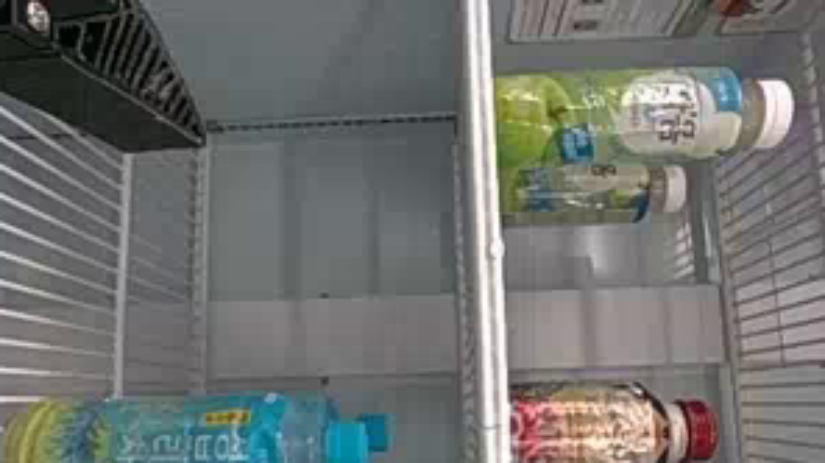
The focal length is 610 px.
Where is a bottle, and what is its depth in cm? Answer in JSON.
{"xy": [216, 450], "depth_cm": 33.7}
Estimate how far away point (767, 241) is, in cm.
56.7
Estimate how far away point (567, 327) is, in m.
0.639
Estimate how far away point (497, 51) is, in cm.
53.5
